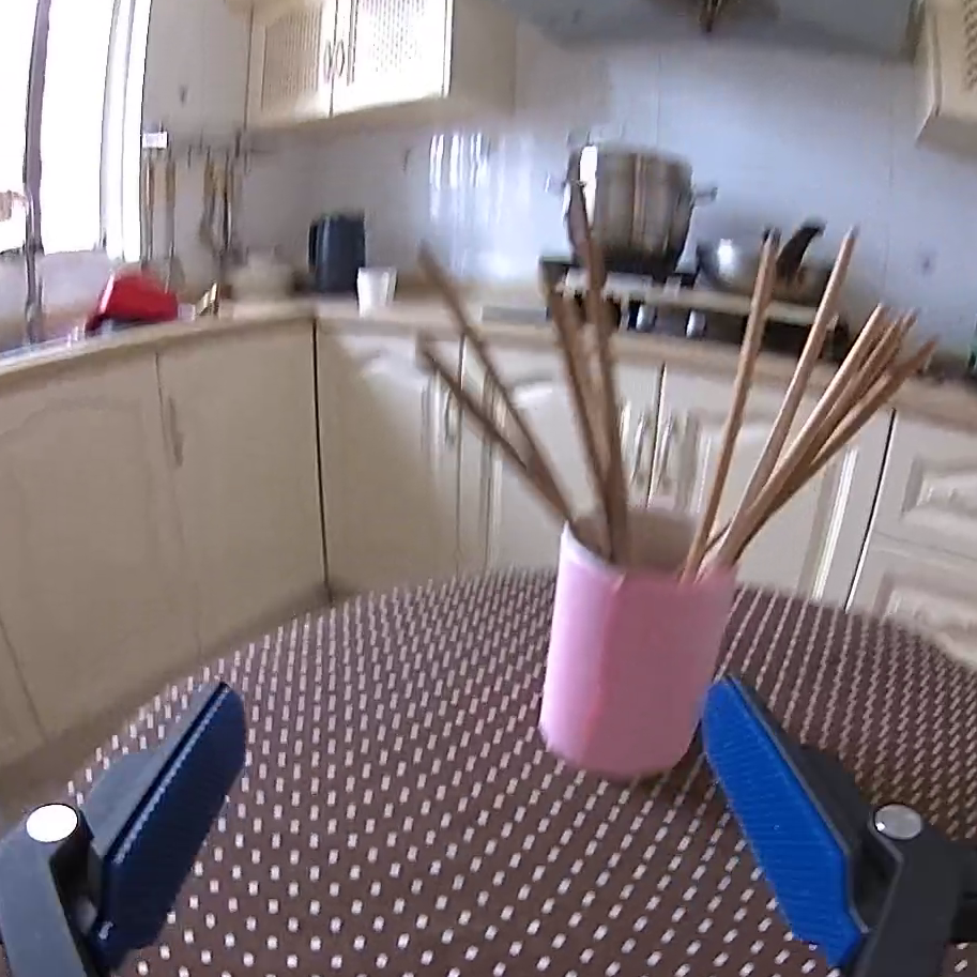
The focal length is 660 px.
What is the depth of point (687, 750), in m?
0.301
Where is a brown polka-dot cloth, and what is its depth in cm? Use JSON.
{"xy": [440, 955], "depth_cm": 19.9}
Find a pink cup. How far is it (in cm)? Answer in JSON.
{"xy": [636, 636], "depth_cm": 26.1}
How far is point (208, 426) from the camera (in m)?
1.245
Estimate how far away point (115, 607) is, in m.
1.129
